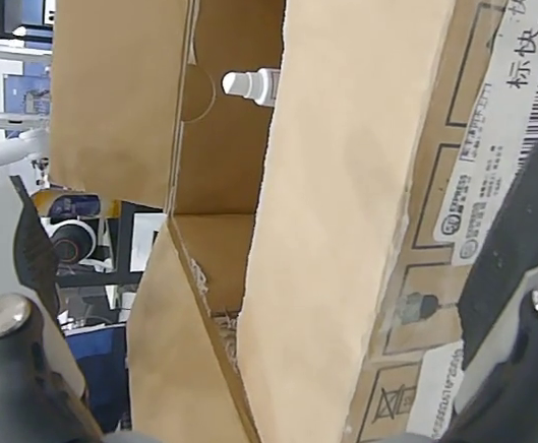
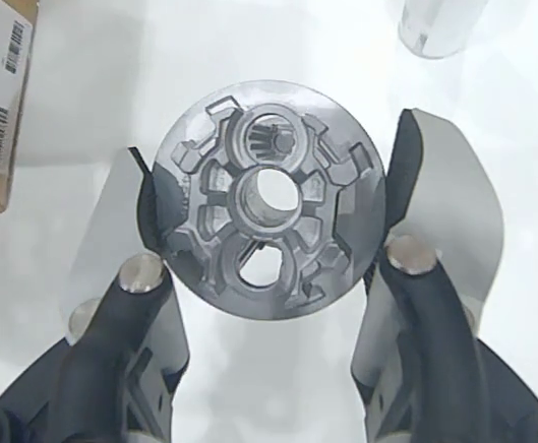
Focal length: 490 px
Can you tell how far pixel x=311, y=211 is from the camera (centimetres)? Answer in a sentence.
I'd say 11.5cm.

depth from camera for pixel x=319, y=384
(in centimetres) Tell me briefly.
Roughly 27.0cm from the viewpoint.

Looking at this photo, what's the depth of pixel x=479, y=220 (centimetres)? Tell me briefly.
Approximately 9.1cm.

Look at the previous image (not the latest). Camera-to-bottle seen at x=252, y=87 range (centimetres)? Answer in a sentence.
It's 32.6cm away.

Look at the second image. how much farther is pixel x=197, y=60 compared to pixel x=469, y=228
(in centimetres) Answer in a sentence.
Pixel x=197, y=60 sits 19.2cm further back.

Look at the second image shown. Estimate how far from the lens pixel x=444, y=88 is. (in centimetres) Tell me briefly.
Close to 25.8cm.

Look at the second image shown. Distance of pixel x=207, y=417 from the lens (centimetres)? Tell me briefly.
Estimated at 27.9cm.

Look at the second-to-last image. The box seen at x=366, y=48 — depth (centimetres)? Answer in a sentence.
The camera is 13.8cm from the box seen at x=366, y=48.

